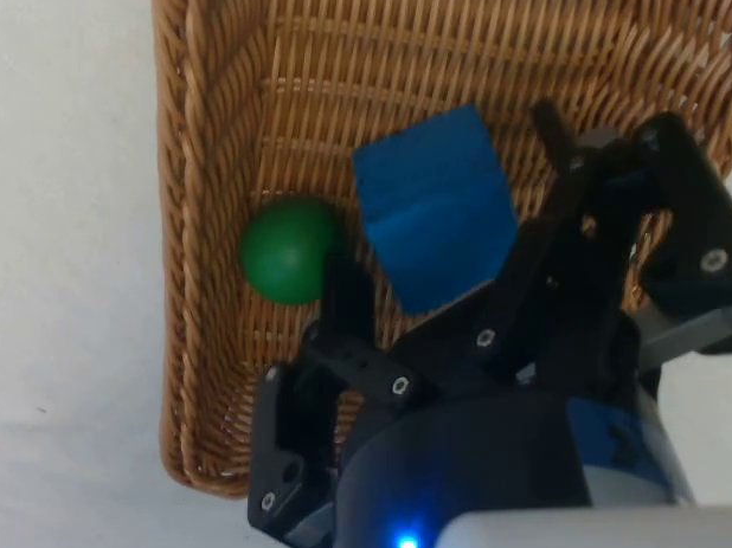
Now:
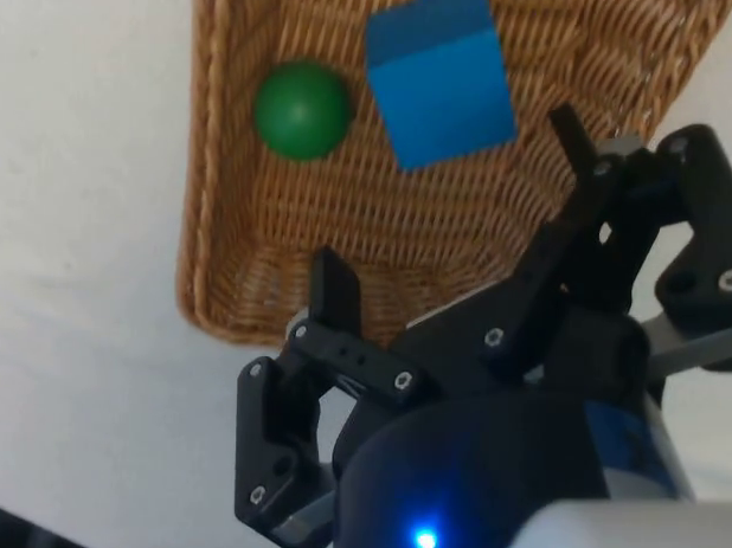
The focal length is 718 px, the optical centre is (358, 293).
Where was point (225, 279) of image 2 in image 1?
[214, 427]
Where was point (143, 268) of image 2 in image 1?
[123, 406]
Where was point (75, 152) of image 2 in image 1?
[37, 301]
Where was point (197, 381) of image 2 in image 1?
[189, 509]
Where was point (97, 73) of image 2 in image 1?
[56, 222]
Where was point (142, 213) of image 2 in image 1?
[117, 354]
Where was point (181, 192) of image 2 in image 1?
[159, 329]
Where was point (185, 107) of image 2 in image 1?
[156, 246]
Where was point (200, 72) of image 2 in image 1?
[173, 241]
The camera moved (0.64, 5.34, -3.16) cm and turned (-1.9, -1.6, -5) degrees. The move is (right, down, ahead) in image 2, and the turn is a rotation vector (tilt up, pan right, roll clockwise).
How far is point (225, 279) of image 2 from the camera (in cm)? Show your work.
Match in image 1: (214, 427)
Lens distortion: small
Corrected for the turn = (214, 427) rotated by (1.9, 1.6, 5) degrees = (225, 390)
Parallax in y = 390 − 279 = 111 px
Pixels from centre = 390 − 293 = 97 px
Depth = (focal length × move down − pixels from centre × move ahead) / parallax = (718 × 5.34 − 97 × (-3.16)) / 111 = (3834.12 − (-306.52)) / 111 = 4140.64 / 111 = 37.3 cm
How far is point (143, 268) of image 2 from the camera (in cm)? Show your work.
Match in image 1: (123, 406)
Lens distortion: small
Corrected for the turn = (123, 406) rotated by (1.9, 1.6, 5) degrees = (138, 361)
Parallax in y = 361 − 268 = 93 px
Pixels from centre = 361 − 293 = 68 px
Depth = (focal length × move down − pixels from centre × move ahead) / parallax = (718 × 5.34 − 68 × (-3.16)) / 93 = (3834.12 − (-214.88)) / 93 = 4049 / 93 = 43.5 cm
